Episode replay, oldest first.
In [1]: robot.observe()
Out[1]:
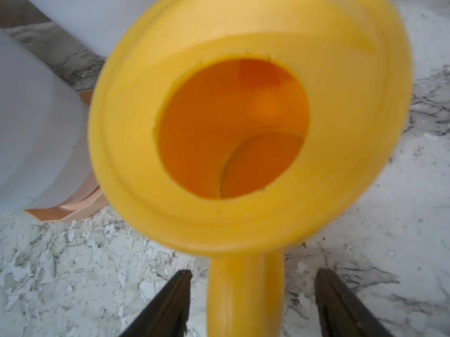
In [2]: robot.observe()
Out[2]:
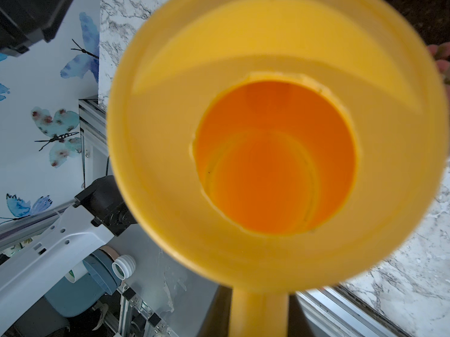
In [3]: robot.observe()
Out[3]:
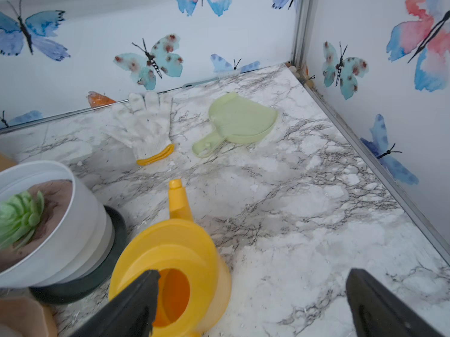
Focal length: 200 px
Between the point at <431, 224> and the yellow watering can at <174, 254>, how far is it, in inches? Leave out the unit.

17.0

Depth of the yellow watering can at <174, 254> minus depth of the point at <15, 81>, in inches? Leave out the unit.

-11.5

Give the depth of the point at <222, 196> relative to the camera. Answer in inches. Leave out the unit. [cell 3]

13.8

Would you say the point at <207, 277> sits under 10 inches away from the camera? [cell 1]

yes

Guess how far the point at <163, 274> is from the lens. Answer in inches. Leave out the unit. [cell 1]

6.6

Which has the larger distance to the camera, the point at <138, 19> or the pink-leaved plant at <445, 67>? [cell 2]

point at <138, 19>

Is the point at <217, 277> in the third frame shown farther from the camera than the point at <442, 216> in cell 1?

yes

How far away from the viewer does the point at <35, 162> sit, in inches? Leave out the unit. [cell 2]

21.1

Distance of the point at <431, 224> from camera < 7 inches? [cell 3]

no

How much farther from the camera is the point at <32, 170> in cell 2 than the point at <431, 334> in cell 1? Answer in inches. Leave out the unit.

17.1

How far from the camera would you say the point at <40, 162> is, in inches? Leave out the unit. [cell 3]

10.9

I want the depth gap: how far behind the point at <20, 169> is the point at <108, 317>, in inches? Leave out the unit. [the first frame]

1.0

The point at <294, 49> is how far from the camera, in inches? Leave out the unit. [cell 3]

21.8

